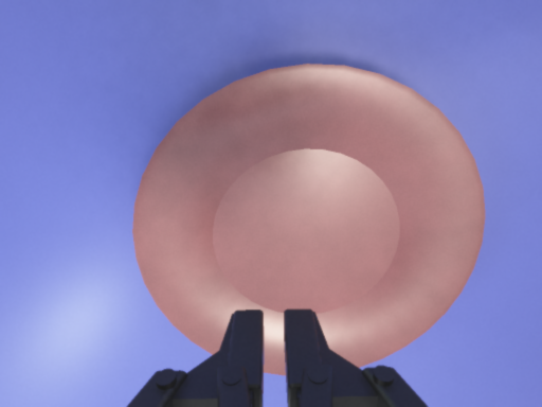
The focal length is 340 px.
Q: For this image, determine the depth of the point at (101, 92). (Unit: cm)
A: 17.0 centimeters
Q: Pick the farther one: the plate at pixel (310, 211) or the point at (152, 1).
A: the plate at pixel (310, 211)
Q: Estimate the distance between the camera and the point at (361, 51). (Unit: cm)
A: 16.4 centimeters
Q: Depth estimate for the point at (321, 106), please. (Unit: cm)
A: 16.2 centimeters
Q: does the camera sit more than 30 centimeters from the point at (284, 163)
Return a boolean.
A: false
